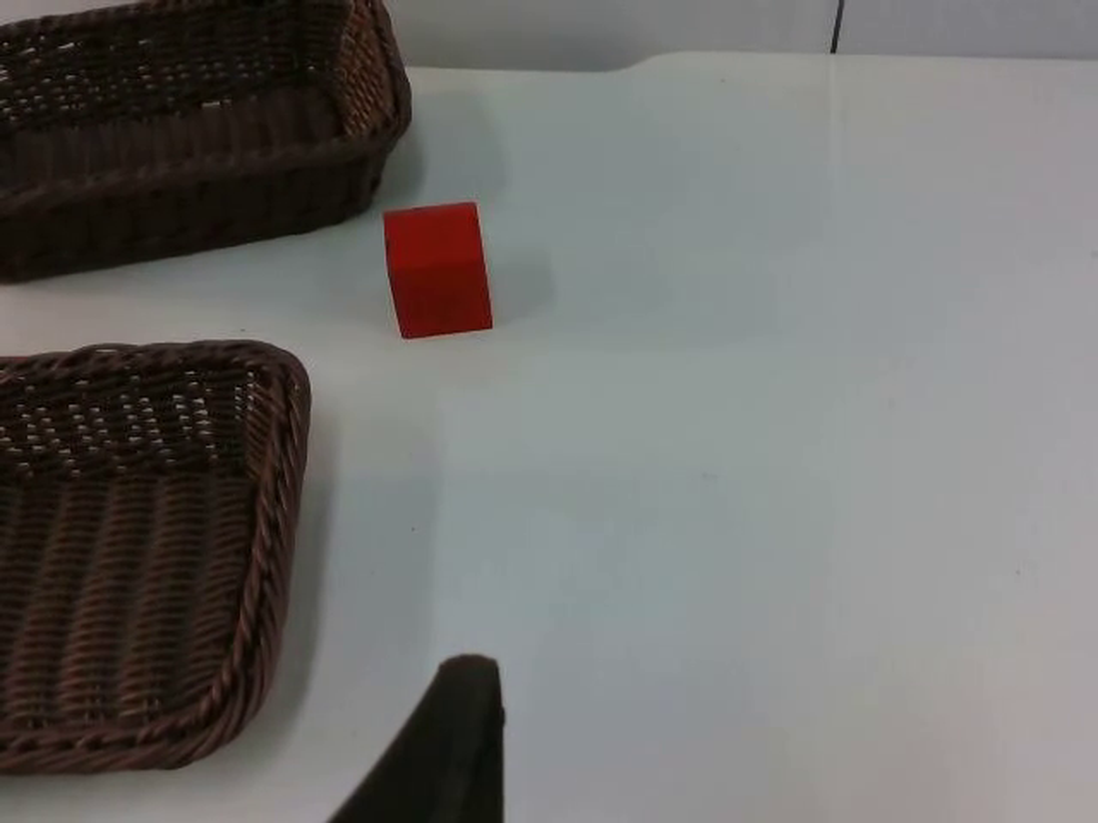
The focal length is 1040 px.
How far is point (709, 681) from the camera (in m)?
0.421
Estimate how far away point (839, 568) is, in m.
0.453
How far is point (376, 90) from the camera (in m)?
0.608
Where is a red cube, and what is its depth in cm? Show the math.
Pixel: (433, 244)
Edge pixels: (429, 208), (445, 332)
Span in pixels = sqrt((445 - 429)^2 + (332 - 208)^2) = 125 px
Actual span: about 6.5 cm
Distance from the camera = focal length * actual span / span in pixels = 1040 * 6.5 / 125 = 54.1 cm
